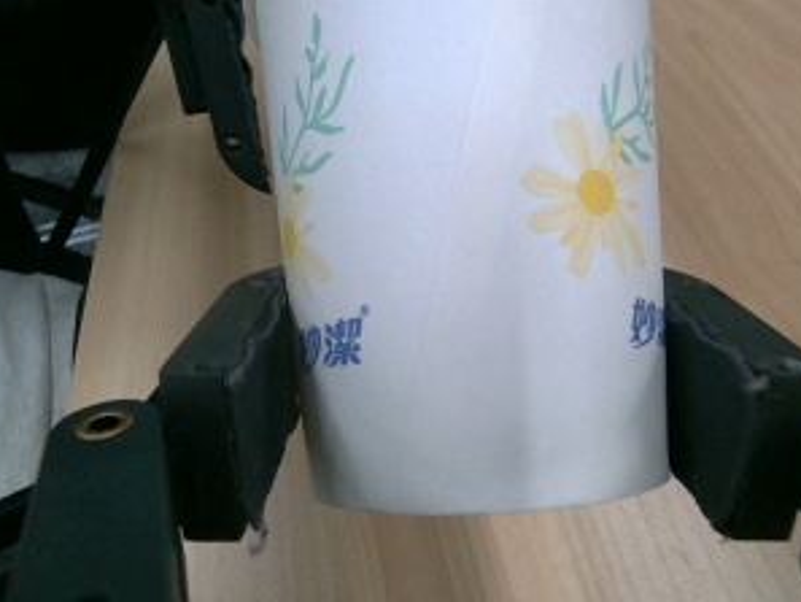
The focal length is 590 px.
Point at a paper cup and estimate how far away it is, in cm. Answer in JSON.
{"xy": [454, 66], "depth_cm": 7.0}
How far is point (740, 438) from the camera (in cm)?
7.0
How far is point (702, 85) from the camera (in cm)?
31.4
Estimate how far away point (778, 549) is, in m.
0.174
